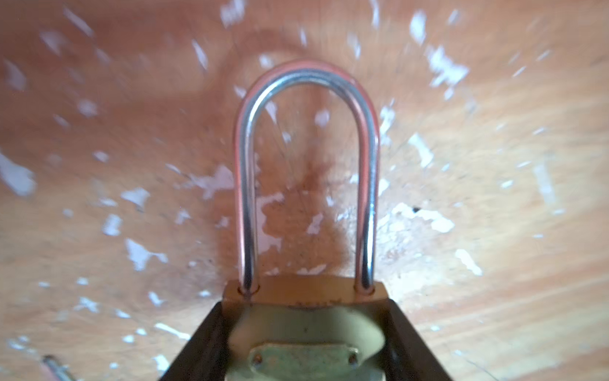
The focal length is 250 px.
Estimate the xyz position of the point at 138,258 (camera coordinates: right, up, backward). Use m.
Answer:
(-0.071, -0.027, -0.108)

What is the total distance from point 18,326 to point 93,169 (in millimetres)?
75

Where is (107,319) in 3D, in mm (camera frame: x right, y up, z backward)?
(-88, -53, -113)

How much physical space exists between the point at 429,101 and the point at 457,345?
124 millimetres

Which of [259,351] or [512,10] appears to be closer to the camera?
[259,351]

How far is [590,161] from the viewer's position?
123 millimetres

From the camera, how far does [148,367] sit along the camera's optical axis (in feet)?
0.40

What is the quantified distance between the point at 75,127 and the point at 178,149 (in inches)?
1.47

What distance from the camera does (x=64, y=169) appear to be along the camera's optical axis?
9.5 centimetres

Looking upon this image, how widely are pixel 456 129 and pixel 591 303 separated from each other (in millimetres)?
132

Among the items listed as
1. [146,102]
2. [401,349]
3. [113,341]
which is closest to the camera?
[401,349]

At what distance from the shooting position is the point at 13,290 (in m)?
0.10

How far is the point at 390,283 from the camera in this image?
12.6 centimetres

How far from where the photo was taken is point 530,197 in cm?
12.3

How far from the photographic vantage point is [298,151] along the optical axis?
104 mm

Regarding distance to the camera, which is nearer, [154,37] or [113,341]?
[154,37]

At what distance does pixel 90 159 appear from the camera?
95 mm
